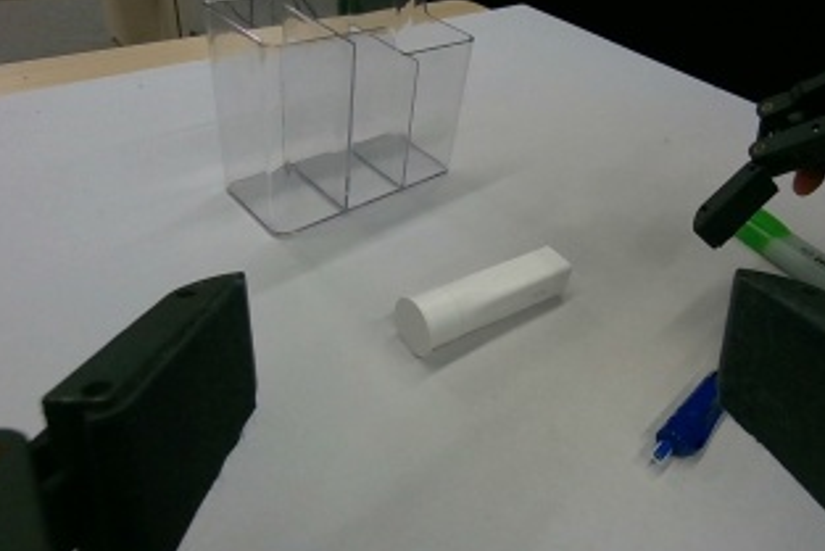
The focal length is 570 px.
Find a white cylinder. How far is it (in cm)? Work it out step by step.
Position in the image: (483, 299)
Edges: (475, 274), (493, 324)
Size in the image = sqrt((493 - 475)**2 + (324 - 274)**2) = 53 px
Actual size ~ 2.4 cm
Depth = focal length * actual size / size in the image = 570 * 2.4 / 53 = 25.8 cm
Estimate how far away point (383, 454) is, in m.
0.21
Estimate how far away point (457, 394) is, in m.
0.24
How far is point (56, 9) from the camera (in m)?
2.09
